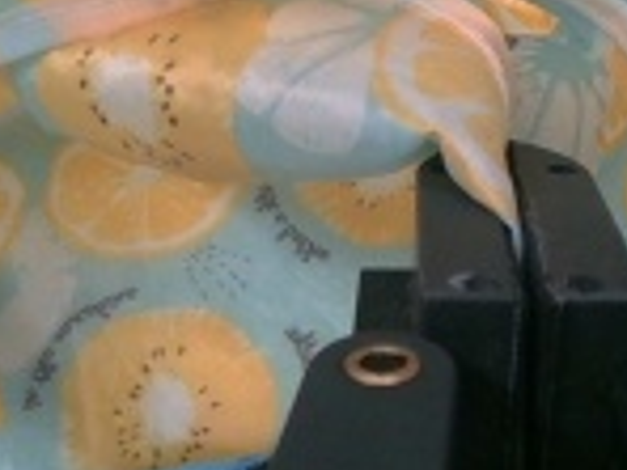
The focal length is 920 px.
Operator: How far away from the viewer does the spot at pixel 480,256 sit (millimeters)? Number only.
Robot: 82
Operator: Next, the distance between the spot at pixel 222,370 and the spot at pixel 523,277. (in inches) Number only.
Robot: 5.2
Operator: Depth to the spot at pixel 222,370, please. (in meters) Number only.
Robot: 0.207
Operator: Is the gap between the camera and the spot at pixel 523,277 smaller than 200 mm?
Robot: Yes.
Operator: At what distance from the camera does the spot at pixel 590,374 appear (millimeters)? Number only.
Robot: 75
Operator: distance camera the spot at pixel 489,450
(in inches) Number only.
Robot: 3.0
